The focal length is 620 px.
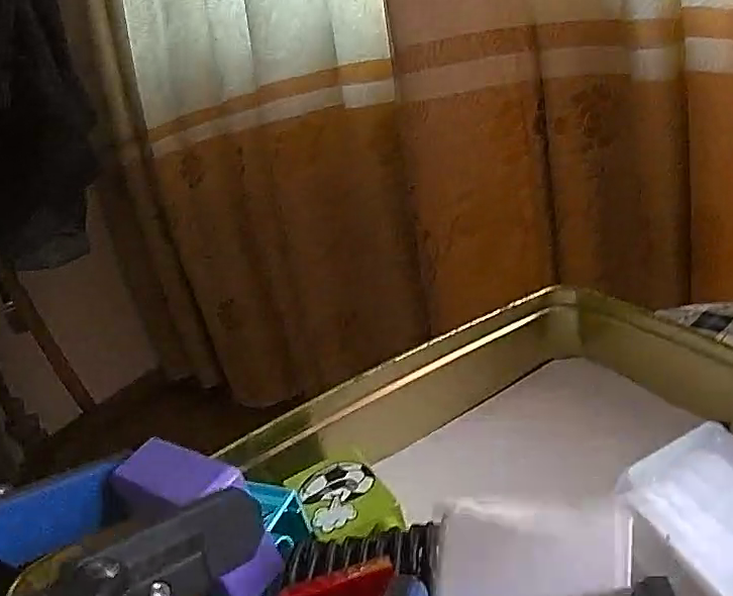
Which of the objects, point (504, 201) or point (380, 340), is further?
point (380, 340)

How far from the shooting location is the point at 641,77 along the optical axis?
55.9 centimetres

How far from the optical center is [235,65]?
3.429 feet

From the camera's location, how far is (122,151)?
142.7 centimetres

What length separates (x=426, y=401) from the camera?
274 mm

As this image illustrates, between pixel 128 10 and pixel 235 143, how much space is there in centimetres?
47.6

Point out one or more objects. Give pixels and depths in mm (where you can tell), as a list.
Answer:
- clear plastic case (731,526)
- purple block (176,474): 143 mm

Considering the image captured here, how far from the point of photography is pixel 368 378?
0.26 metres

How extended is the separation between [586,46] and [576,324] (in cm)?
45.3

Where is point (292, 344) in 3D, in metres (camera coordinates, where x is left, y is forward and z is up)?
(0.152, 1.260, -0.091)

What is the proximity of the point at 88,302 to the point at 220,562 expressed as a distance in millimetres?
1702

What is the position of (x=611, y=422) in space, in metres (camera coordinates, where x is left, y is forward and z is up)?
(-0.108, 0.255, -0.054)

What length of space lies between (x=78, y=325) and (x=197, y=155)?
0.68m

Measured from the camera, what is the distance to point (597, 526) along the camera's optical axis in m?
0.10

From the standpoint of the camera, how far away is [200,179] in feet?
4.24

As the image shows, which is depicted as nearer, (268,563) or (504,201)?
(268,563)

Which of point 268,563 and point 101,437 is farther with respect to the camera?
point 101,437

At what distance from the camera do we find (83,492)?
152 millimetres
